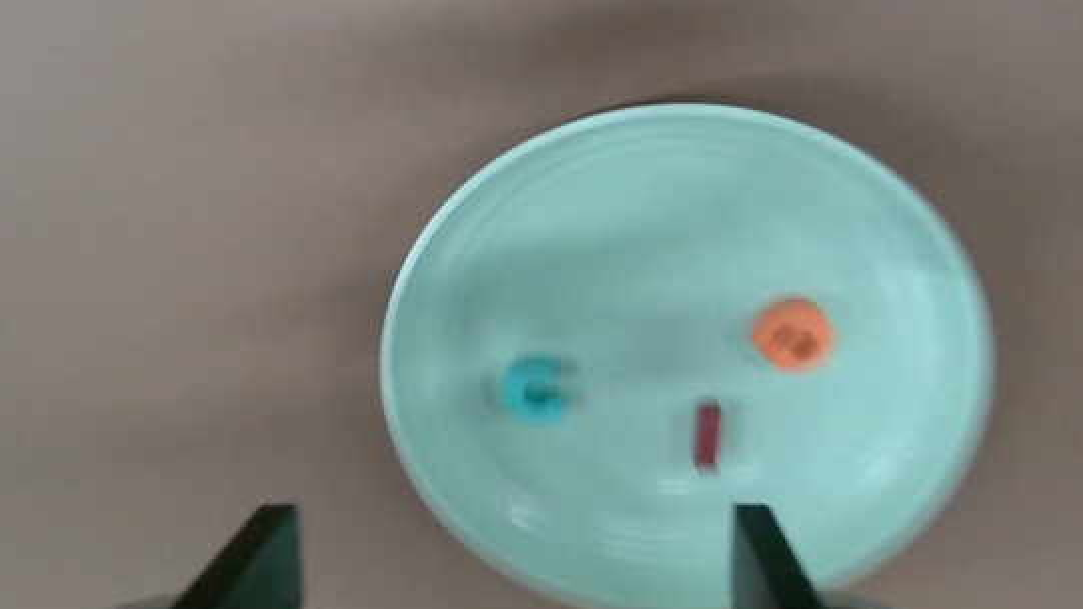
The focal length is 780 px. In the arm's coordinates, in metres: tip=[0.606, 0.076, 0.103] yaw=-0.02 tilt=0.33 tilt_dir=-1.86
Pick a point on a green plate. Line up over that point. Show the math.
Green plate: pixel (589, 283)
Where the gripper would land: (564, 287)
Error right in the picture ≈ 0.008 m
Error up in the picture ≈ 0.001 m
Picture right, in the arm's axes = (cos(yaw), sin(yaw)) = (cos(-0.02), sin(-0.02)) = (1.000, -0.020)
Picture up, in the arm's axes = (-sin(yaw), cos(yaw)) = (0.020, 1.000)
Move = error right × picture right + error up × picture up = 0.008 × (1.000, -0.020) + 0.001 × (0.020, 1.000) = (0.008, 0.001) m
Target = tip + move = (0.606, 0.076) + (0.008, 0.001) = (0.614, 0.077) m
Distance to move = √(0.008² + 0.001²) = 0.008 m
Lined up to begin with (within 0.02 m)? 0.008 < 0.02, so yes
